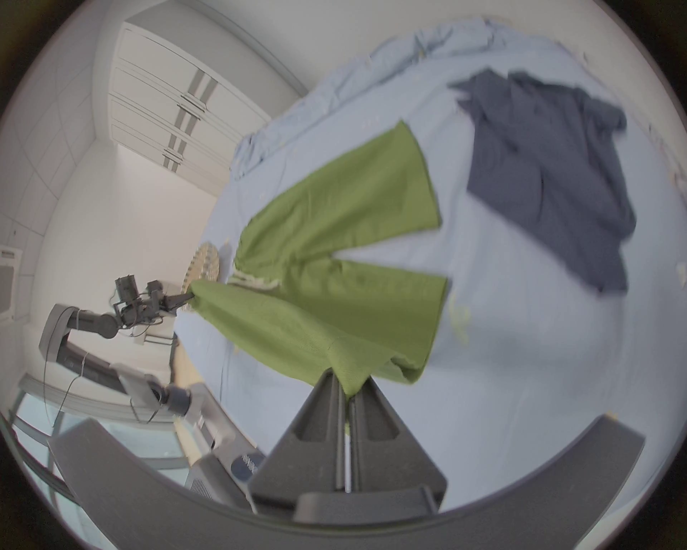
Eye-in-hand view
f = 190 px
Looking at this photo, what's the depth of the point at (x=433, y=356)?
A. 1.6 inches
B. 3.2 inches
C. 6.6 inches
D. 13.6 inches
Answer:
C
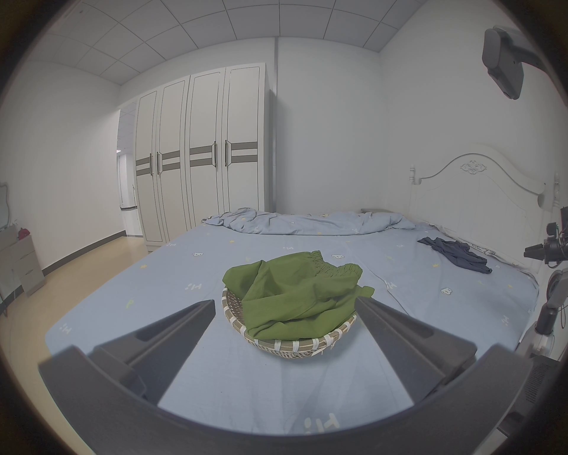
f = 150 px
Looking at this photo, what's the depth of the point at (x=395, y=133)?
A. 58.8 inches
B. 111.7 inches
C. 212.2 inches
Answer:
A
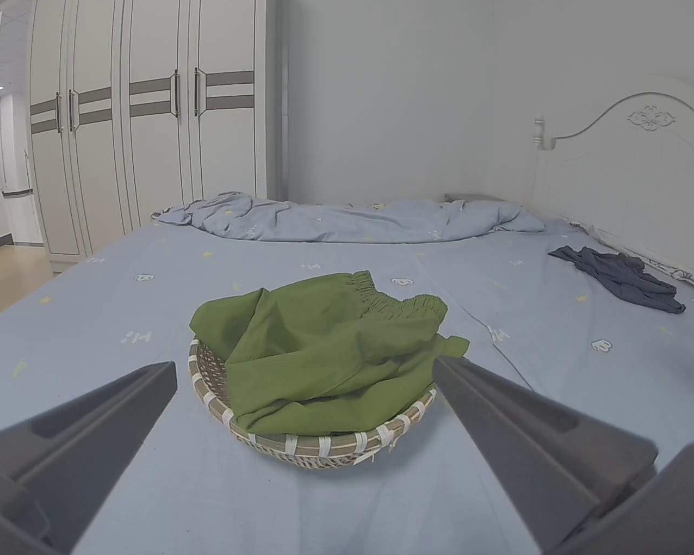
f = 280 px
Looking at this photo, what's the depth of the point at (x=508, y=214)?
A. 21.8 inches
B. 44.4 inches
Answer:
B
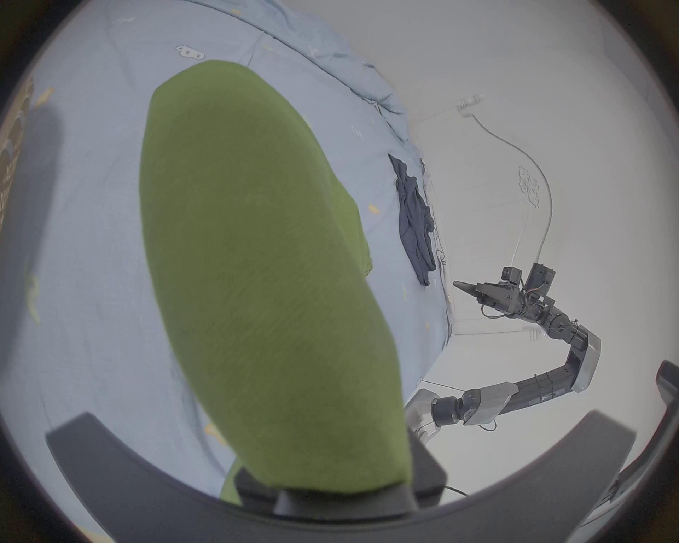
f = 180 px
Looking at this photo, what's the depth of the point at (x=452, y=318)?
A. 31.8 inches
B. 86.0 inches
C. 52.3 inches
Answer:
A
